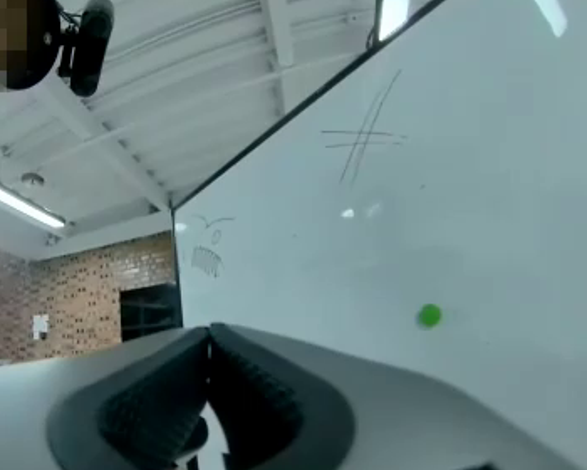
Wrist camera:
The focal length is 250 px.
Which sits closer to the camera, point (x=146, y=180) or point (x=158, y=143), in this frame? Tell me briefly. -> Comparing how far point (x=146, y=180) and point (x=158, y=143) are from the camera, the nearer is point (x=158, y=143).
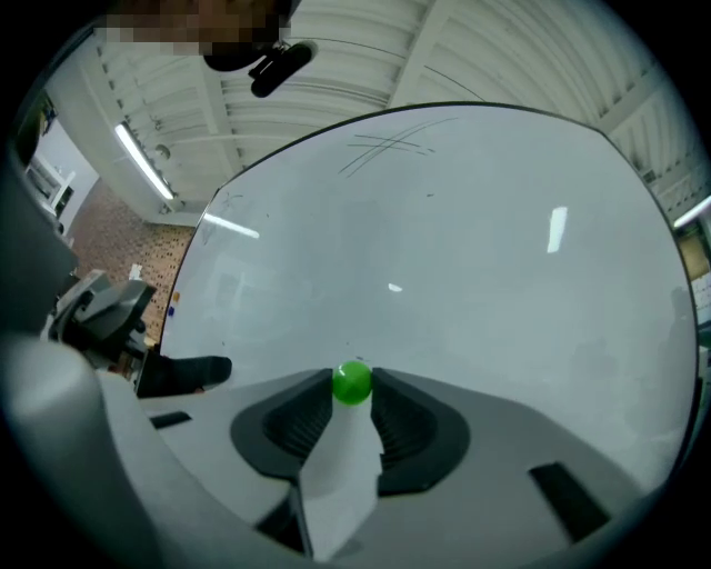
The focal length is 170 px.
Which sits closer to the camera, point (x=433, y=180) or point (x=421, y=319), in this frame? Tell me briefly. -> Comparing how far point (x=433, y=180) and point (x=421, y=319) are from the camera, the nearer is point (x=421, y=319).
